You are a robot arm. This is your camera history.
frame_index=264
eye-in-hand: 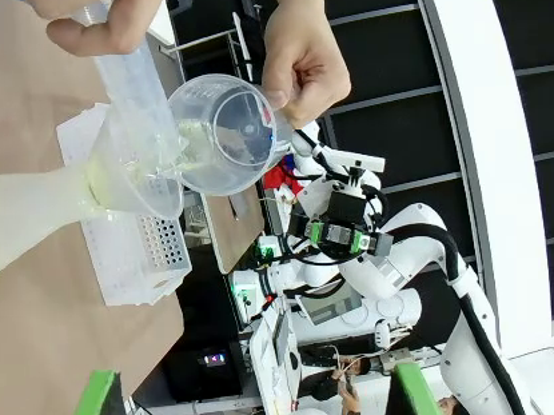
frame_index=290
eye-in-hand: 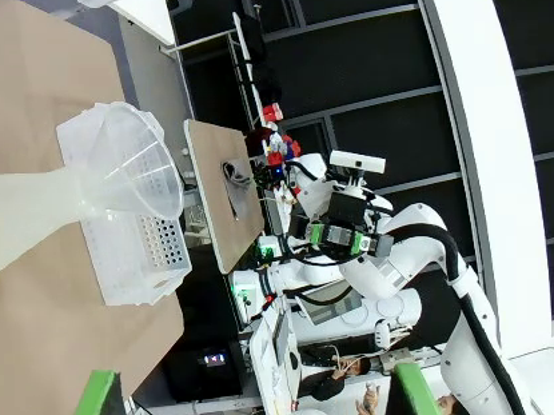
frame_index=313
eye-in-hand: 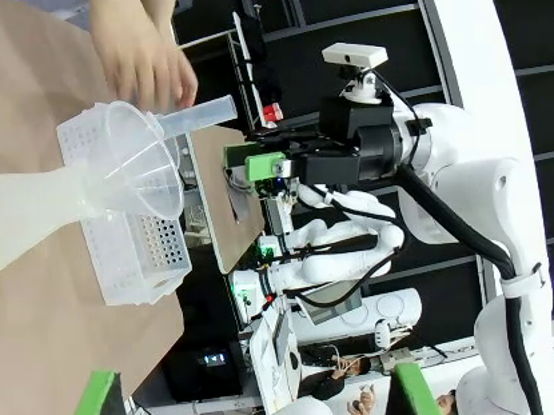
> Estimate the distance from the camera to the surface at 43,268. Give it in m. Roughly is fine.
0.5 m.
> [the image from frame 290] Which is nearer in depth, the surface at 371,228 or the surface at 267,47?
The surface at 371,228.
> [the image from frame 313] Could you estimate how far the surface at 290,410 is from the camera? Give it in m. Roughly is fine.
0.8 m.
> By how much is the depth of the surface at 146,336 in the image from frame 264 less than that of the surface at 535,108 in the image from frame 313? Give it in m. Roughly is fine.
3.5 m.
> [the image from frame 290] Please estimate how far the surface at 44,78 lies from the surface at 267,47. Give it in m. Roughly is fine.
4.4 m.
